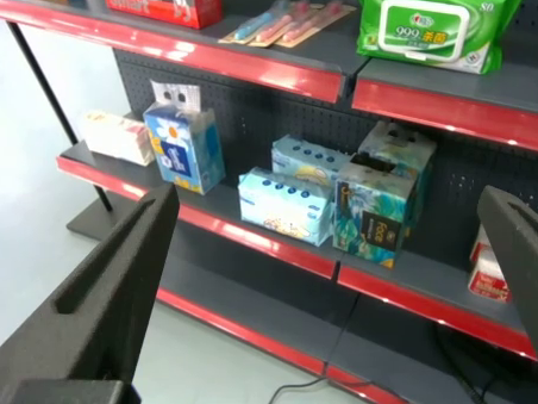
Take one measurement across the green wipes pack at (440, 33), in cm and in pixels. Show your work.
Actual span: about 18.8 cm
Edge pixels: (360, 33), (501, 33)
Span in pixels = 501 - 360 = 141 px
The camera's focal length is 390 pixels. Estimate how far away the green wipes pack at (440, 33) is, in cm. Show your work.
Depth = focal length * actual span / span in pixels = 390 * 18.8 / 141 = 52.0 cm
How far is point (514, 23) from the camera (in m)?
0.660
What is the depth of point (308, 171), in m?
0.880
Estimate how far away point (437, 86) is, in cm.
50.9
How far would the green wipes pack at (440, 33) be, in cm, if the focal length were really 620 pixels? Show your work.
Depth = focal length * actual span / span in pixels = 620 * 18.8 / 141 = 82.7 cm
